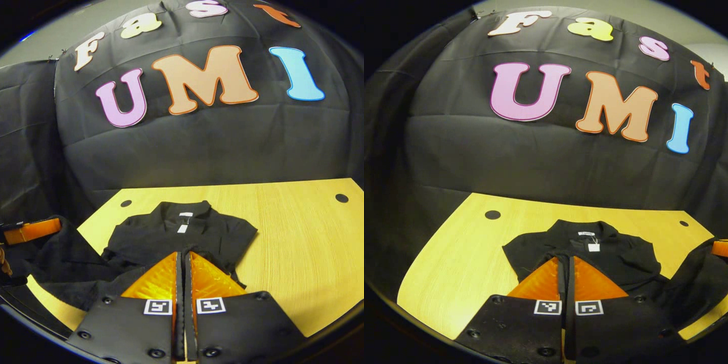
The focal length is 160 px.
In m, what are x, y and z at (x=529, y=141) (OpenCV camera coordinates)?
(-0.068, -0.177, 0.598)

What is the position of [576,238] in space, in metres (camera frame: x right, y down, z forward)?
(0.078, 0.174, 0.404)

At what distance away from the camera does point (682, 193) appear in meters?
0.62

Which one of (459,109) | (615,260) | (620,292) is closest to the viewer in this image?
(620,292)

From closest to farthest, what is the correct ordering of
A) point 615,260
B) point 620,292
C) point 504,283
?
point 620,292 → point 504,283 → point 615,260

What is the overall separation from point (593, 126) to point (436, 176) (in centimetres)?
73.4

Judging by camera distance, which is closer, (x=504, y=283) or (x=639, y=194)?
(x=504, y=283)

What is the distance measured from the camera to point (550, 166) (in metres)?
0.63

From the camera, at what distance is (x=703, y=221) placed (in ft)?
1.69

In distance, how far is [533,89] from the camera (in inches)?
20.64

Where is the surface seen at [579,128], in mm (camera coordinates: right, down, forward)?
(122, -231, 567)

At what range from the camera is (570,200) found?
0.69 metres

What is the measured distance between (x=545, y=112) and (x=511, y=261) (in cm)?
55.6

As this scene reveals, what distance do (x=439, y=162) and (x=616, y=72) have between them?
87.9cm

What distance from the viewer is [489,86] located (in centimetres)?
52.0

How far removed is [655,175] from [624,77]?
51.6cm

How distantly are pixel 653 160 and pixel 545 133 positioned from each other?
1.585 ft

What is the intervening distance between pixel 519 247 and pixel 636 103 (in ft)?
2.31

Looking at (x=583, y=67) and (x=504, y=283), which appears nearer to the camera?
(x=504, y=283)

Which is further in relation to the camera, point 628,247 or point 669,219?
point 669,219

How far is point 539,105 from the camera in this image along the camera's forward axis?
0.54 meters

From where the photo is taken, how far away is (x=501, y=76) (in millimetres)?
502

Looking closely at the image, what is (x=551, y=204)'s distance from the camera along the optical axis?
2.077ft
